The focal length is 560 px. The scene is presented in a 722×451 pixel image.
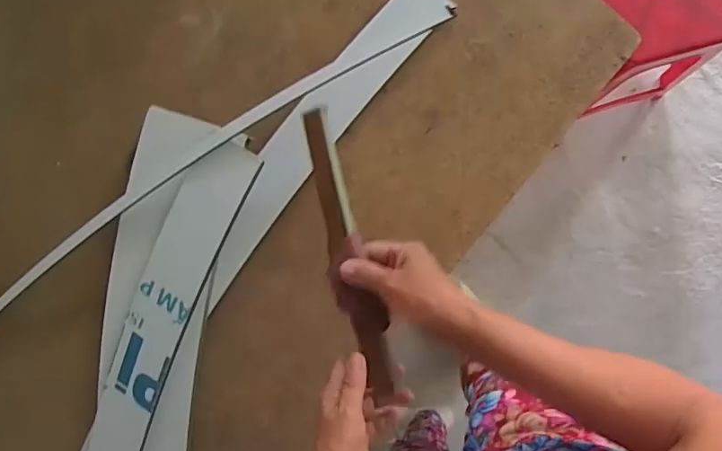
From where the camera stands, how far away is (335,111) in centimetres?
63.8

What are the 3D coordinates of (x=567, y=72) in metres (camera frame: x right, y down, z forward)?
(0.252, -0.194, 0.641)

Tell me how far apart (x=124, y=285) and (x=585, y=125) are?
3.121 ft

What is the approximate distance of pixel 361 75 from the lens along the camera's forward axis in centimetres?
62.3

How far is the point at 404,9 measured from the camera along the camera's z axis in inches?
23.94

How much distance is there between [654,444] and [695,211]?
0.987 metres

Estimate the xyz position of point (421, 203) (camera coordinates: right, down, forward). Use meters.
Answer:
(0.072, -0.026, 0.658)

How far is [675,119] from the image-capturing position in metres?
1.099

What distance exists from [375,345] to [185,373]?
1.048ft

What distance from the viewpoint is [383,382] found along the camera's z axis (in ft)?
1.533

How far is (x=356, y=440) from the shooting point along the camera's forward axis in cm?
43.1

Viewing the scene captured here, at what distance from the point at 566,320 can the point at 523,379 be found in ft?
2.641

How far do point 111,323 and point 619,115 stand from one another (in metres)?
1.061

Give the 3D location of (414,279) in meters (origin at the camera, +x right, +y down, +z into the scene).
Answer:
(0.043, 0.044, 0.455)

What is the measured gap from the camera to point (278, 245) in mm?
671

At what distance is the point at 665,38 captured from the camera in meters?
0.724

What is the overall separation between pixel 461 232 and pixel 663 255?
0.719 metres

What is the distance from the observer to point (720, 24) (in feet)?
2.326
